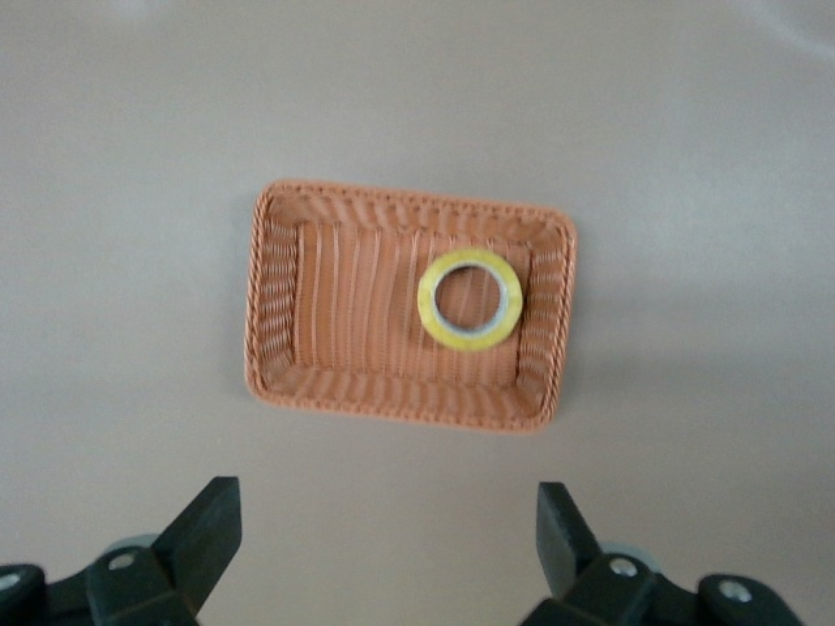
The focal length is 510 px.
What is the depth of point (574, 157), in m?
0.582
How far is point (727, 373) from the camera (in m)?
0.607
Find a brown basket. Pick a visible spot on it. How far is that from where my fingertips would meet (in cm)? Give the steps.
Where the fingertips would meet: at (389, 509), depth ≈ 16.4 cm
Brown basket: at (337, 339), depth ≈ 60.4 cm
Ahead = object depth - fingertip depth = 60.4 - 16.4 = 44.0 cm
Right of the fingertips ≈ -9.0 cm
Down from the fingertips ≈ -3.7 cm
Total distance = √(ahead² + right² + down²) = √(44.0² + (-9.0)² + (-3.7)²) = 45.1 cm
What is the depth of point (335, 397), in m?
0.566
